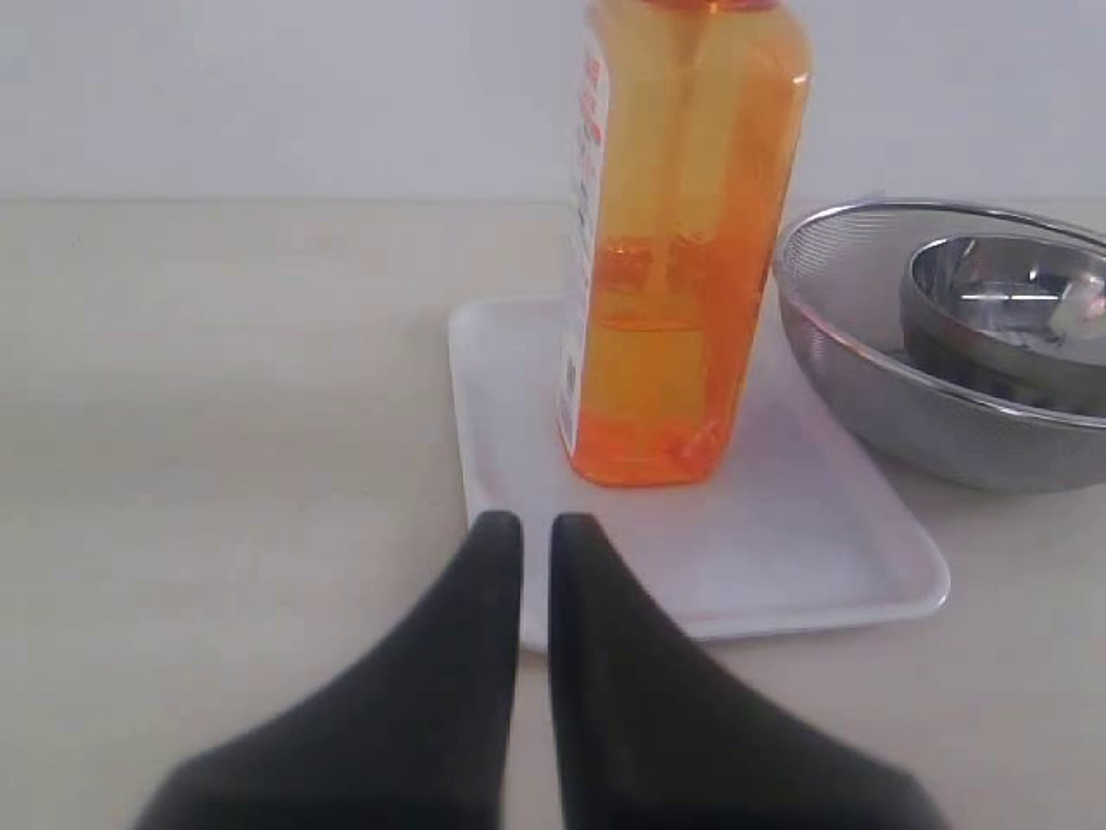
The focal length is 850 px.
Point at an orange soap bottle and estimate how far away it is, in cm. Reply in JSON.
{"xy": [683, 260], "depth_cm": 33.0}
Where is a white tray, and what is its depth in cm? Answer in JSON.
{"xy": [813, 538], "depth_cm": 37.7}
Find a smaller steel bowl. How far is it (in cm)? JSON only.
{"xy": [1003, 312], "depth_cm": 47.2}
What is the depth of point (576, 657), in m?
0.08
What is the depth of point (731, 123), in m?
0.30
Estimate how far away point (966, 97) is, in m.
0.67
